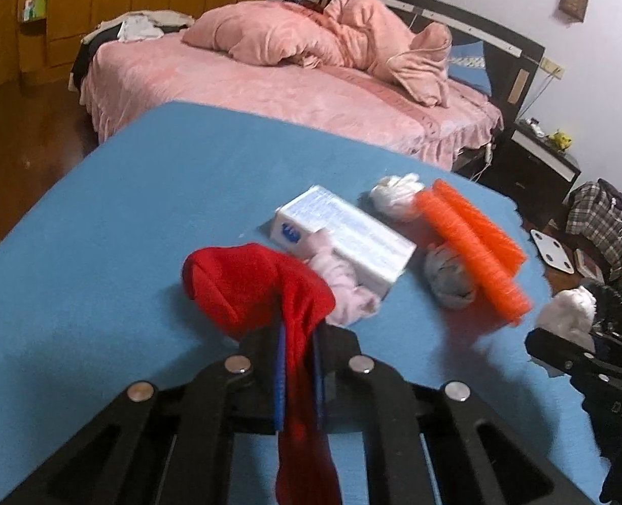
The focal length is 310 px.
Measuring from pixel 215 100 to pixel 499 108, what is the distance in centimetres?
195.5

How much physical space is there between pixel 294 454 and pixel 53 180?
1.498 meters

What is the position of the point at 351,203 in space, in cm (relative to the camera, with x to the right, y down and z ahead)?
(4.3, -5.1, 32.2)

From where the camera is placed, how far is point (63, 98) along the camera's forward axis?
59.83 inches

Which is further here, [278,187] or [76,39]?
[76,39]

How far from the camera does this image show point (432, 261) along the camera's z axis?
0.254 metres

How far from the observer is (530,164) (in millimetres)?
1440

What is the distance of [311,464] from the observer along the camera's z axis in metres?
0.072

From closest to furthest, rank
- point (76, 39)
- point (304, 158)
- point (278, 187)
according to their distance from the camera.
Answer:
point (278, 187) < point (304, 158) < point (76, 39)

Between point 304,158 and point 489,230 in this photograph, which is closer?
point 489,230

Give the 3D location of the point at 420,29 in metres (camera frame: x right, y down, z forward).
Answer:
(0.834, -1.623, 1.762)

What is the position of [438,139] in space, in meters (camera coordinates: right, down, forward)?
(0.429, -0.368, 0.929)

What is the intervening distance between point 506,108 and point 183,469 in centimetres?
228.9

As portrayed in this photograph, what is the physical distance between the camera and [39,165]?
1027 millimetres

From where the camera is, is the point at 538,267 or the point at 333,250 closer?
the point at 333,250

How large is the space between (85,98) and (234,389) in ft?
5.422

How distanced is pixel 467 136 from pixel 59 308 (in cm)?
143.8

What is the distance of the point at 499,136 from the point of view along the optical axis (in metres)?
1.533

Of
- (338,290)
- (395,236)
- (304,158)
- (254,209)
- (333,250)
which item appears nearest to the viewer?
(338,290)

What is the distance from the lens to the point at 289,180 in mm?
325

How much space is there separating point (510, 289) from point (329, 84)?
81.1cm

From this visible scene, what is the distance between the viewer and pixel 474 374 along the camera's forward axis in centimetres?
20.5

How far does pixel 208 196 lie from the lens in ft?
0.911
